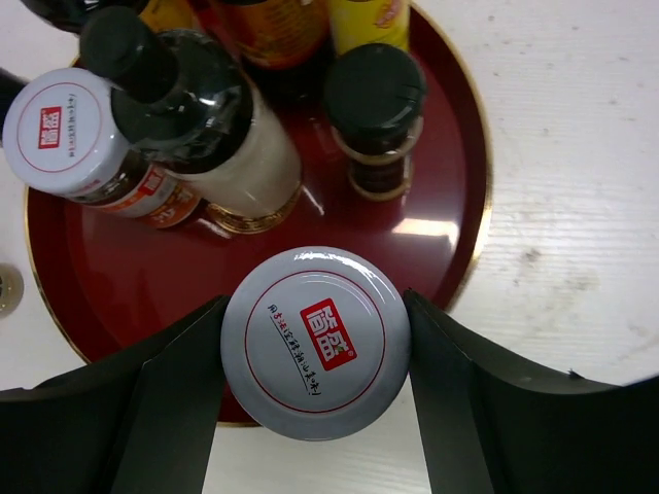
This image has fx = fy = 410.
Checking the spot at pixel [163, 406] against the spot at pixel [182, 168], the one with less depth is the spot at pixel [163, 406].
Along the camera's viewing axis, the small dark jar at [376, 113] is 156 millimetres out.
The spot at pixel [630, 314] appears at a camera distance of 231 millimetres.
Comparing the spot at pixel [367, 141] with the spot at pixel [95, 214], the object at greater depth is the spot at pixel [95, 214].
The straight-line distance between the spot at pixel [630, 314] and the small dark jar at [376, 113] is 194 millimetres.
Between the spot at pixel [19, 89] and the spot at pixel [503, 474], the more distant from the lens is the spot at pixel [19, 89].
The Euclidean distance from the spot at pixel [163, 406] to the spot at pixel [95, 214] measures 247 millimetres.
